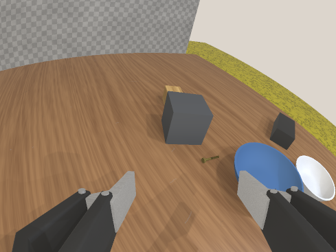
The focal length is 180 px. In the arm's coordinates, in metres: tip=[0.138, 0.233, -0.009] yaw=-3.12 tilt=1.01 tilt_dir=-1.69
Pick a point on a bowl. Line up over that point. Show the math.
Bowl: at (267, 166)
Spot straight below the gripper: (173, 211)
Offset right in the image ~ 0.140 m
Offset up in the image ~ 0.074 m
Image right, in the arm's axes = (cos(yaw), sin(yaw)) = (cos(-3.12), sin(-3.12)) = (-1.000, -0.022)
Image up, in the arm's axes = (-sin(yaw), cos(yaw)) = (0.022, -1.000)
Move = offset right * image right + offset up * image up = 0.140 * (-1.000, -0.022) + 0.074 * (0.022, -1.000) = (-0.138, -0.077) m
Goal = tip + move = (0.138, 0.233) + (-0.138, -0.077) = (0.000, 0.156) m
Length of the move = sqrt((-0.138)**2 + (-0.077)**2) = 0.158 m
Lined up before moving (within 0.02 m)? 0.158 >= 0.02, so no
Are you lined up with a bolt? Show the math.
Bolt: at (204, 161)
Spot straight below the gripper: (173, 211)
Offset right in the image ~ 0.038 m
Offset up in the image ~ 0.071 m
Image right, in the arm's axes = (cos(yaw), sin(yaw)) = (cos(-3.12), sin(-3.12)) = (-1.000, -0.022)
Image up, in the arm's axes = (-sin(yaw), cos(yaw)) = (0.022, -1.000)
Move = offset right * image right + offset up * image up = 0.038 * (-1.000, -0.022) + 0.071 * (0.022, -1.000) = (-0.036, -0.072) m
Goal = tip + move = (0.138, 0.233) + (-0.036, -0.072) = (0.102, 0.161) m
Length of the move = sqrt((-0.036)**2 + (-0.072)**2) = 0.080 m
Lined up (within 0.02 m)? 0.080 >= 0.02, so no
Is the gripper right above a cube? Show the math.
Cube: at (185, 118)
Spot straight below the gripper: (173, 211)
Offset right in the image ~ 0.004 m
Offset up in the image ~ 0.100 m
Image right, in the arm's axes = (cos(yaw), sin(yaw)) = (cos(-3.12), sin(-3.12)) = (-1.000, -0.022)
Image up, in the arm's axes = (-sin(yaw), cos(yaw)) = (0.022, -1.000)
Move = offset right * image right + offset up * image up = 0.004 * (-1.000, -0.022) + 0.100 * (0.022, -1.000) = (-0.002, -0.100) m
Goal = tip + move = (0.138, 0.233) + (-0.002, -0.100) = (0.136, 0.133) m
Length of the move = sqrt((-0.002)**2 + (-0.100)**2) = 0.100 m
Lined up (within 0.02 m)? 0.100 >= 0.02, so no
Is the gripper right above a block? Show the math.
Block: at (283, 131)
Spot straight below the gripper: (173, 211)
Offset right in the image ~ 0.195 m
Offset up in the image ~ 0.144 m
Image right, in the arm's axes = (cos(yaw), sin(yaw)) = (cos(-3.12), sin(-3.12)) = (-1.000, -0.022)
Image up, in the arm's axes = (-sin(yaw), cos(yaw)) = (0.022, -1.000)
Move = offset right * image right + offset up * image up = 0.195 * (-1.000, -0.022) + 0.144 * (0.022, -1.000) = (-0.192, -0.148) m
Goal = tip + move = (0.138, 0.233) + (-0.192, -0.148) = (-0.054, 0.085) m
Length of the move = sqrt((-0.192)**2 + (-0.148)**2) = 0.242 m
Lined up (within 0.02 m)? 0.242 >= 0.02, so no
